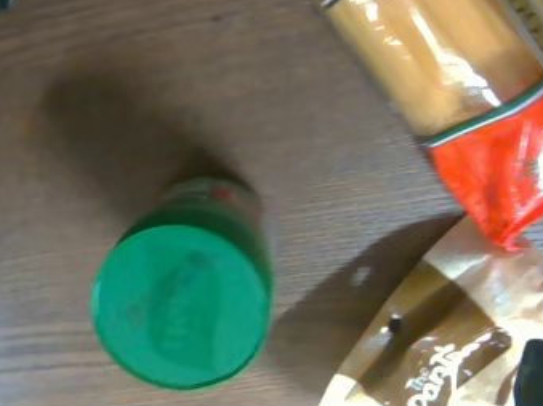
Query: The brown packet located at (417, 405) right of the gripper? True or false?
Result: True.
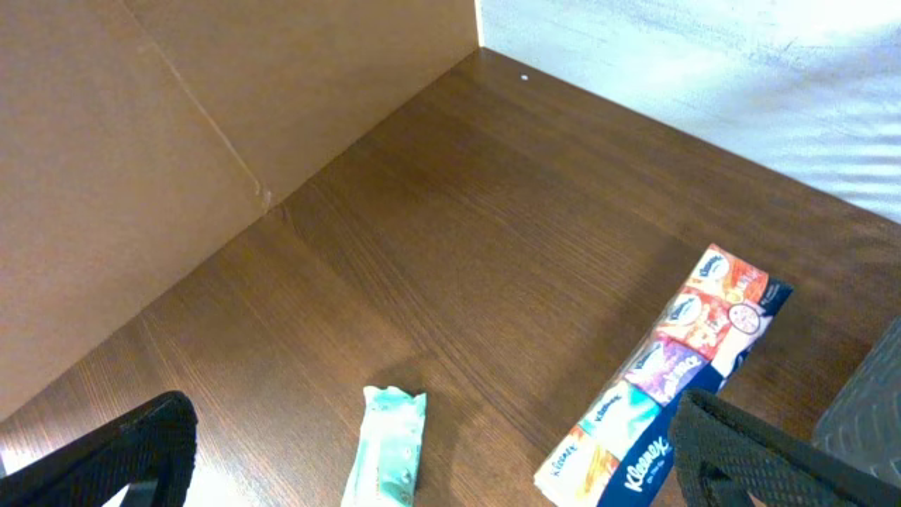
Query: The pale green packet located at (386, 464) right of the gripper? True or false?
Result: False.
